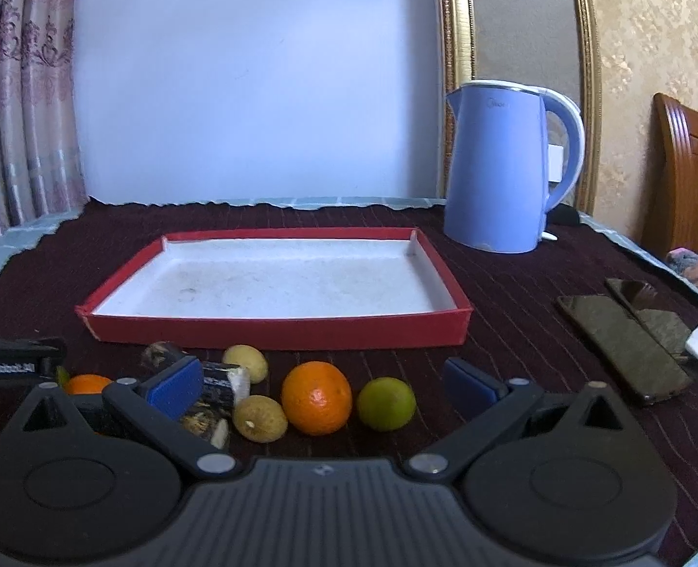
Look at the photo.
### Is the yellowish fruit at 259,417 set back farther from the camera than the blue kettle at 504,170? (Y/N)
N

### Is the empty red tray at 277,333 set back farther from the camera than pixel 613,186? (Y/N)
N

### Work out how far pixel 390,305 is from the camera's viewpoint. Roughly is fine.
34 cm

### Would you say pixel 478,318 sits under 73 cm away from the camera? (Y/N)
Y

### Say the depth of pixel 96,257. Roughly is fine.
44 cm

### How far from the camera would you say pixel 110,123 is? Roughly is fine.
94 cm

